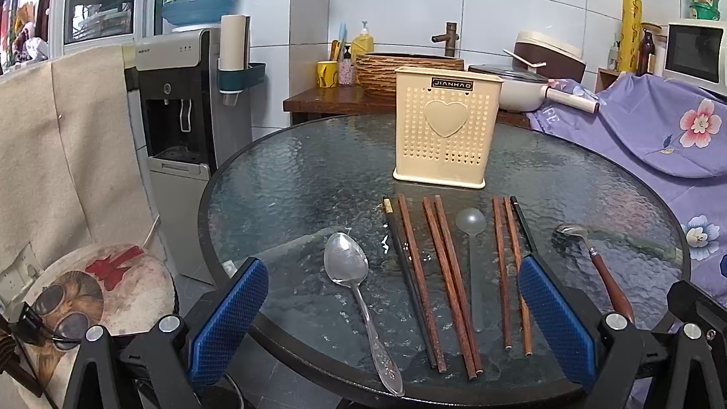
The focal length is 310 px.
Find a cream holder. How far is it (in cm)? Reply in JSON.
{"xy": [446, 126], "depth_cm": 40.9}
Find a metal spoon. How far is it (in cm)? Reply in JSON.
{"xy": [355, 286], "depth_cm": 24.4}
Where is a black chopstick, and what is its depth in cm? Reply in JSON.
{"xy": [408, 279], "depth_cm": 25.9}
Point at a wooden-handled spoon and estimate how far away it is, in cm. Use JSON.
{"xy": [601, 271], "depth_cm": 24.5}
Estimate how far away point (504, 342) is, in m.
0.196
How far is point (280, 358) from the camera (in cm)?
18.5
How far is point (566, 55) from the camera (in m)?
1.008
